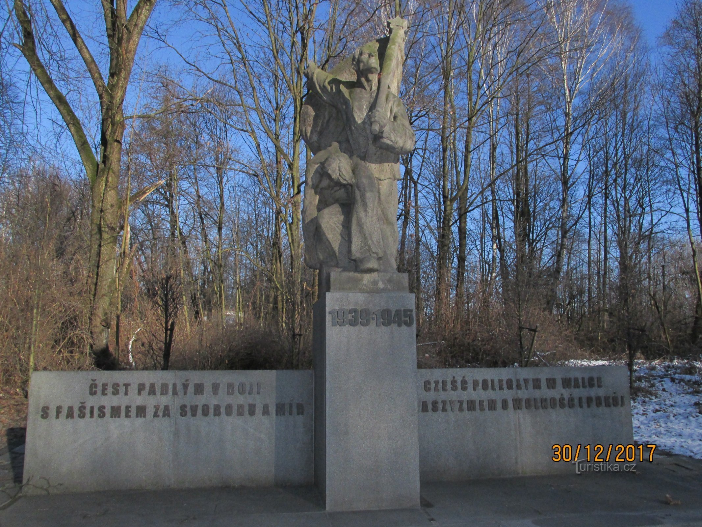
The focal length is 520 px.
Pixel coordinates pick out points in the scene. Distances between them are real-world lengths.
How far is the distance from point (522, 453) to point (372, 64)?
4571mm

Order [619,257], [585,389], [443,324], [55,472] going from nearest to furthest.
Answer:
1. [55,472]
2. [585,389]
3. [443,324]
4. [619,257]

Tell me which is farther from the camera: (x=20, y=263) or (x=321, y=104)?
(x=20, y=263)

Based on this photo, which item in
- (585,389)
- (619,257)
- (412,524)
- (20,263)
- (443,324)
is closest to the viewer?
(412,524)

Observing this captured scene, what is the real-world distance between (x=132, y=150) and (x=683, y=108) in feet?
61.7

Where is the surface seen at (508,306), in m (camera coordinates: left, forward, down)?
(-4.12, 13.54, 1.13)

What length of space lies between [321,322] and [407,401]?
3.55 ft

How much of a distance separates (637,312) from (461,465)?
12114 millimetres

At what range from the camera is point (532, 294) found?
14695 millimetres

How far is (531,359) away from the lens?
39.2ft

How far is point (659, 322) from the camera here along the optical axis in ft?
54.4

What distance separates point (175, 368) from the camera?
11125 mm

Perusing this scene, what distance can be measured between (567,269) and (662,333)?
24.2 ft

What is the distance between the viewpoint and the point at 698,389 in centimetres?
1136

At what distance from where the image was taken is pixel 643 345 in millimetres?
15273

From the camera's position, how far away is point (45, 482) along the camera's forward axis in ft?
16.8

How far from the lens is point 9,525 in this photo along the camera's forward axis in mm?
4176

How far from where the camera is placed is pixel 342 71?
18.4 ft

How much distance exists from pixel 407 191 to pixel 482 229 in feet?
20.0

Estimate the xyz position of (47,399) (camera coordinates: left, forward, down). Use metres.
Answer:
(3.07, 5.27, 1.38)

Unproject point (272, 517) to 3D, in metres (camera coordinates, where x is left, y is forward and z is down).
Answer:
(0.66, 4.36, 2.14)

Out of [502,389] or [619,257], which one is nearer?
[502,389]

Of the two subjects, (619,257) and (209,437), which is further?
(619,257)
